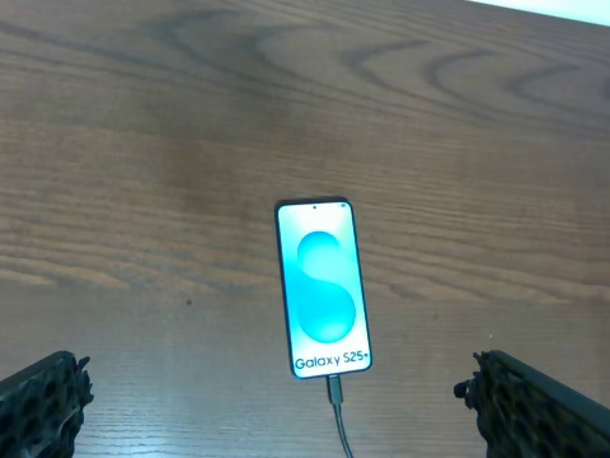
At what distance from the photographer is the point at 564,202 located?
1.573ft

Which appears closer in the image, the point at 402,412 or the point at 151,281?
the point at 151,281

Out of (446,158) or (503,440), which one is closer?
(503,440)

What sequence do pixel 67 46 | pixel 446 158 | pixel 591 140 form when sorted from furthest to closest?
pixel 591 140 > pixel 446 158 > pixel 67 46

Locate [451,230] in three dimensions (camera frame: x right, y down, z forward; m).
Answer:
(0.149, 0.002, 0.435)

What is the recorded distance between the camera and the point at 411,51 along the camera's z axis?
0.464m

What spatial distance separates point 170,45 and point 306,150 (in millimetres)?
168

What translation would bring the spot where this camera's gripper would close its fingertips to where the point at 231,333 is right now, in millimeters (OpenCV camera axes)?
(-56, 58, 263)

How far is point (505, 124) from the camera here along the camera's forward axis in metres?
0.479

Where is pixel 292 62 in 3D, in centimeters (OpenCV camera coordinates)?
(-1.3, -17.0, 42.3)

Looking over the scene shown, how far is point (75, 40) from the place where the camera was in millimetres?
369

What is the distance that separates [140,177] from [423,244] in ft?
0.920

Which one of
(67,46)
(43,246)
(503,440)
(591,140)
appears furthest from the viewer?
(591,140)

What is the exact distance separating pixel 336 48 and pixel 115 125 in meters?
0.239

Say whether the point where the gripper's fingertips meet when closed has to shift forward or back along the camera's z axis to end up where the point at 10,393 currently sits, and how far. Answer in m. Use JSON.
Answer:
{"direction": "back", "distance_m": 0.025}

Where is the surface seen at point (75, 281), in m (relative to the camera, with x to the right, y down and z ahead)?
(-0.193, 0.044, 0.332)

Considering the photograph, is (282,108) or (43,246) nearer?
(43,246)

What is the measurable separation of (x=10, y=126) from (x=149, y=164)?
123mm

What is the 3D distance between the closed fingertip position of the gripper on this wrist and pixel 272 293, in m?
0.281

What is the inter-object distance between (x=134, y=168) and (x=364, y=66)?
0.260 meters

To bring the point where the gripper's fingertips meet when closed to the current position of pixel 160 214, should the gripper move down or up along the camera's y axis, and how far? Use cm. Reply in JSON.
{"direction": "up", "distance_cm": 4.7}

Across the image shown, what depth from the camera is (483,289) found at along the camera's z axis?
43.1 cm

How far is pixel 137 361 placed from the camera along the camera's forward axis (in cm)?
33.4

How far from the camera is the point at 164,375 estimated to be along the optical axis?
33.7cm

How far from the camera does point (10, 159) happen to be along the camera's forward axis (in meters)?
0.335

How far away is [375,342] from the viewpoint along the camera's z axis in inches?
15.40

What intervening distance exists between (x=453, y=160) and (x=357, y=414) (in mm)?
273
